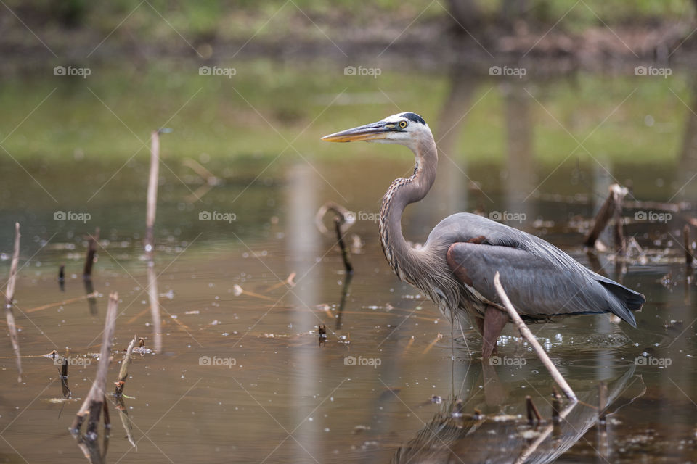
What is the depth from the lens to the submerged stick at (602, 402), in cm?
1111.7
